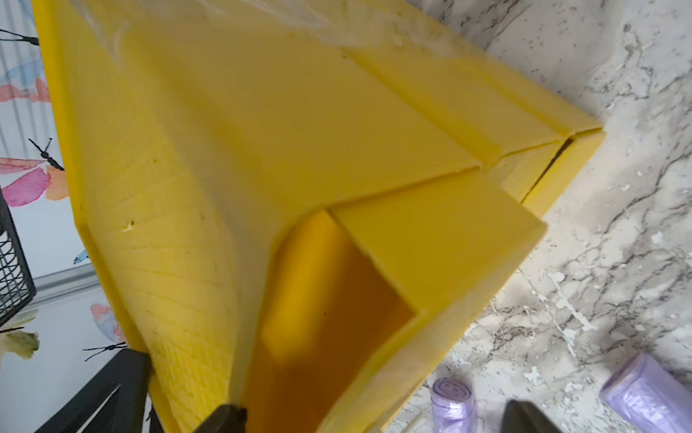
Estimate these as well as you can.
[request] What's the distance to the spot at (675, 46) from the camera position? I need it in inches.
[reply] 7.0 inches
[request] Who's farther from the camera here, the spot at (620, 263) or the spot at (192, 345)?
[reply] the spot at (620, 263)
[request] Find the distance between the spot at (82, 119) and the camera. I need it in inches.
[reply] 7.0 inches
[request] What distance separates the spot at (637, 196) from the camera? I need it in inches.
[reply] 7.9 inches
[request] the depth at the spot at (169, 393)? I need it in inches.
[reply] 7.0 inches
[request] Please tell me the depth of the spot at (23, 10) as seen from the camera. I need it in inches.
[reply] 12.2 inches
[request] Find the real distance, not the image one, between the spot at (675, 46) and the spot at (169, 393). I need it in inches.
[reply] 12.0 inches
